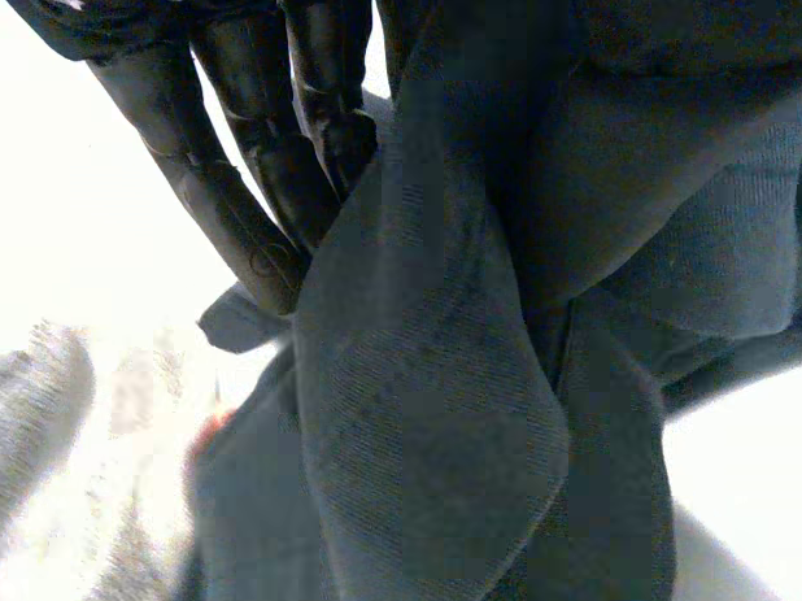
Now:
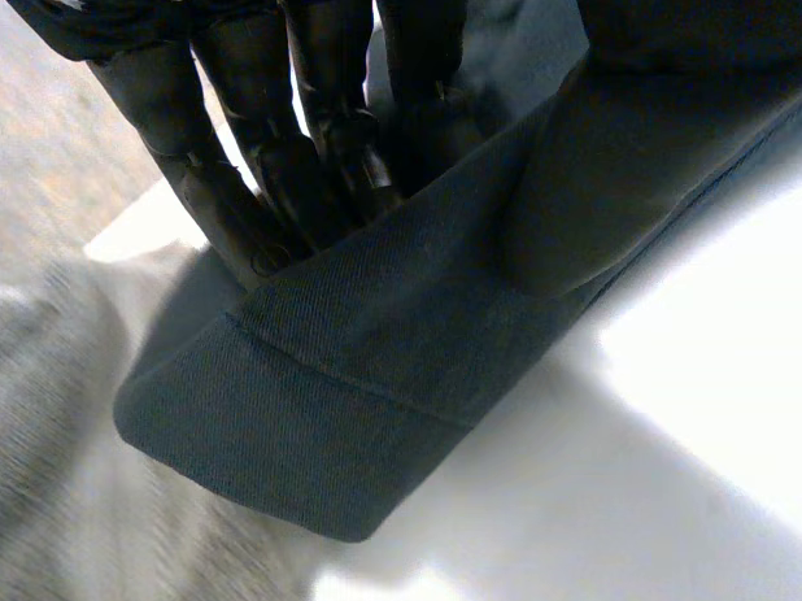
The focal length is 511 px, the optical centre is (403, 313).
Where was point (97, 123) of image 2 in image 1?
[111, 175]
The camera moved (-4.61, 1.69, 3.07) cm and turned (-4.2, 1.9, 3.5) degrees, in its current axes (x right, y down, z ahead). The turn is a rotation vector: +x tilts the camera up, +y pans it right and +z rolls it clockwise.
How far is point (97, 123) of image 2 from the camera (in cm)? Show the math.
Match in image 1: (111, 175)
Lens distortion: small
Without the rotation = (111, 175) rotated by (4.2, -1.9, -3.5) degrees = (72, 150)
Disparity in y = 150 - 123 = 27 px
Pixels from centre = 150 - 313 = -163 px
Depth = (focal length * move down - pixels from centre * move ahead) / disparity = (511 * 1.69 - (-163) * 3.07) / 27 = (863.59 - (-500.41)) / 27 = 1364 / 27 = 50.5 cm
